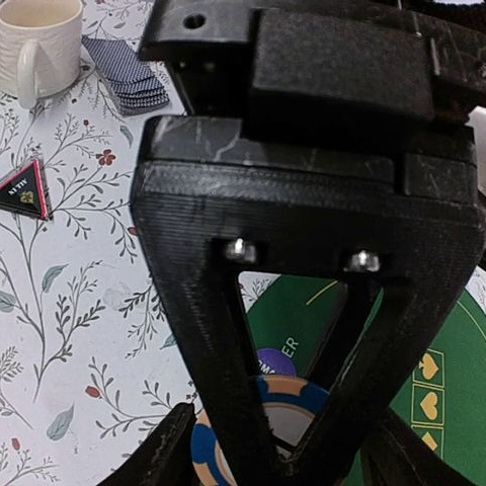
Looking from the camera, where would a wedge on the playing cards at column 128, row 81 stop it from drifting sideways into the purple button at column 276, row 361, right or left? Right.
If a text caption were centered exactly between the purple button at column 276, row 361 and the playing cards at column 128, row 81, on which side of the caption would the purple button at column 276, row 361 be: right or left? Right.
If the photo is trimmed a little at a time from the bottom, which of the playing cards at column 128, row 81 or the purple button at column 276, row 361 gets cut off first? The purple button.
